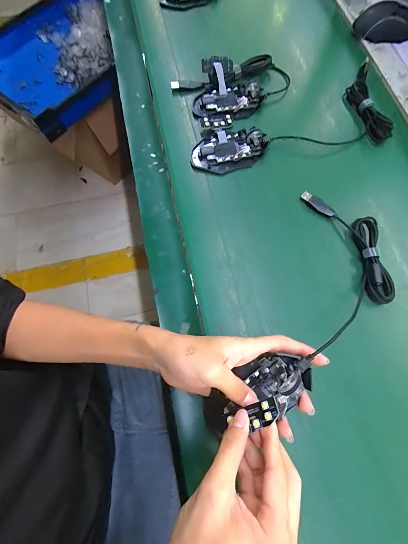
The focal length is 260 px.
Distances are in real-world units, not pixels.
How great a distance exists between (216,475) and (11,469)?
7.70 inches

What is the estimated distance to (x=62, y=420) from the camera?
1.053 ft

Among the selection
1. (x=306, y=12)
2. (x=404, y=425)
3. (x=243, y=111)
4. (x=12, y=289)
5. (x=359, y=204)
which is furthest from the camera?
(x=306, y=12)

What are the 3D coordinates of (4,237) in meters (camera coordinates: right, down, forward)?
(-0.885, -0.153, 1.159)

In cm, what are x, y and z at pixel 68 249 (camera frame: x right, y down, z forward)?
(-60.7, -9.9, 117.3)

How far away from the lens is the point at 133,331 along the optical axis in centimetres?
27.9

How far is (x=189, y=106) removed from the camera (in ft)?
1.417

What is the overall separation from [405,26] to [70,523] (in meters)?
0.887

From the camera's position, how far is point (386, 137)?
40.2 cm

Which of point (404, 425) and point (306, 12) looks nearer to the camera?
point (404, 425)

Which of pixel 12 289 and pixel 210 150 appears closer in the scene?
pixel 12 289

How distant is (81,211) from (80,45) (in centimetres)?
59.5

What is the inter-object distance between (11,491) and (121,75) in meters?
0.577

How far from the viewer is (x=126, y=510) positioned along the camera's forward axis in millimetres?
386

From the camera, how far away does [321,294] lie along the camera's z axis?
1.128ft

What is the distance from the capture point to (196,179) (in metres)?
0.392

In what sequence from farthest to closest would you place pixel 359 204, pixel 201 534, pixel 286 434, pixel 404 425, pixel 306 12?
1. pixel 306 12
2. pixel 359 204
3. pixel 404 425
4. pixel 286 434
5. pixel 201 534

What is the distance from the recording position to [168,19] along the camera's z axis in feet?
1.628

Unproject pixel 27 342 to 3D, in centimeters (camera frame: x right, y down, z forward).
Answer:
(-20.1, 8.1, 29.8)

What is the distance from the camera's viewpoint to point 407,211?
1.222 feet

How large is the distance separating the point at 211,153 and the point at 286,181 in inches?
4.67

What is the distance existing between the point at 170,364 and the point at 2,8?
229.1 cm
